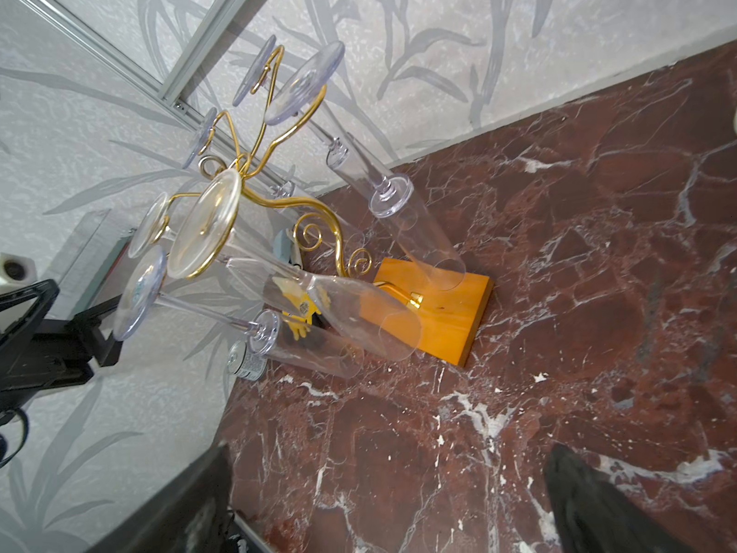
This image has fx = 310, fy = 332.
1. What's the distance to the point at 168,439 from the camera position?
About 0.76m
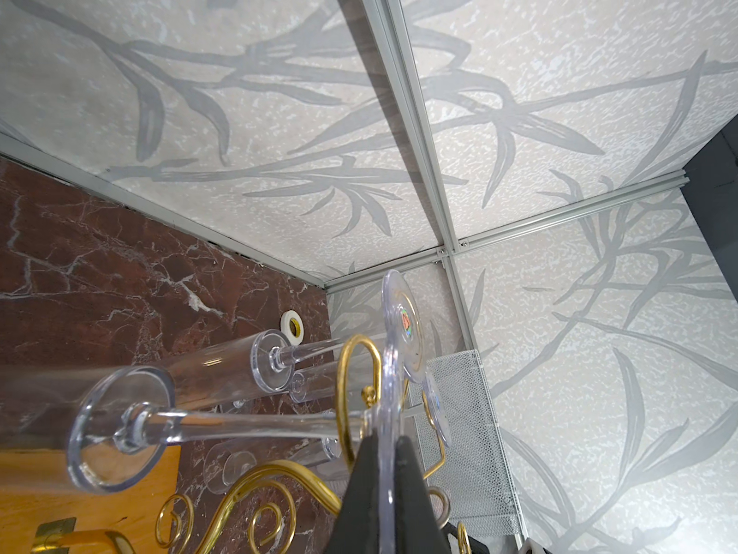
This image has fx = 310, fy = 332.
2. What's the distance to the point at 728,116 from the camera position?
About 0.53m
